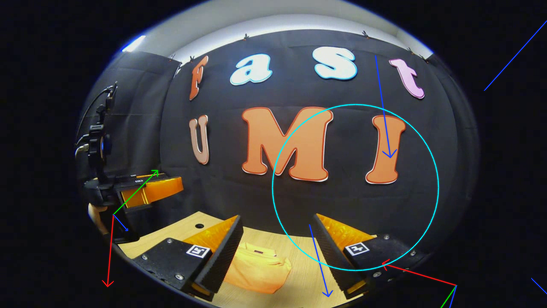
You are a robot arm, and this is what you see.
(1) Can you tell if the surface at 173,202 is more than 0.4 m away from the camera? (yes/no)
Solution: yes
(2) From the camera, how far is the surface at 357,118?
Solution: 0.425 m
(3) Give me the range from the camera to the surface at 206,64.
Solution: 0.613 m
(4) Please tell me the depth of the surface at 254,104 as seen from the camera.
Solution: 0.546 m
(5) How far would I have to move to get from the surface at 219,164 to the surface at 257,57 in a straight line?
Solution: 0.650 m
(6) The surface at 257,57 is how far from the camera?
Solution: 0.515 m
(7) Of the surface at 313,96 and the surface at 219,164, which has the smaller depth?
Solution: the surface at 313,96
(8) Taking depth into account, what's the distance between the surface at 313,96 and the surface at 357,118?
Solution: 0.195 m
